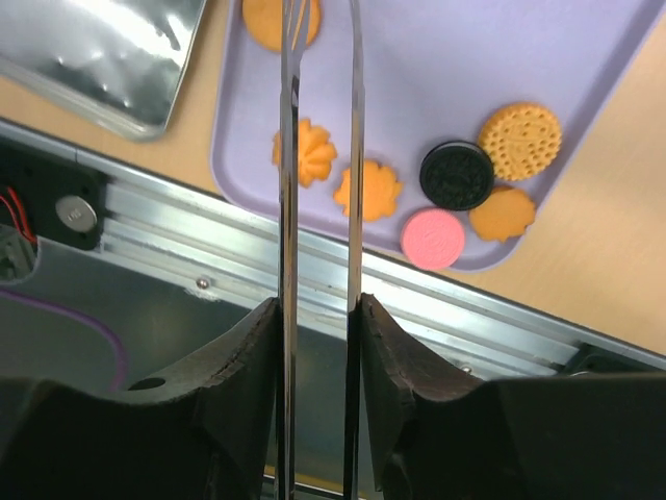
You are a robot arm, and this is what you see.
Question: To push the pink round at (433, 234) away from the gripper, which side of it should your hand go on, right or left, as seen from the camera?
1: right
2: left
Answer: 2

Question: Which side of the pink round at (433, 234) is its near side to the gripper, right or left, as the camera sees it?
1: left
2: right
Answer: 1

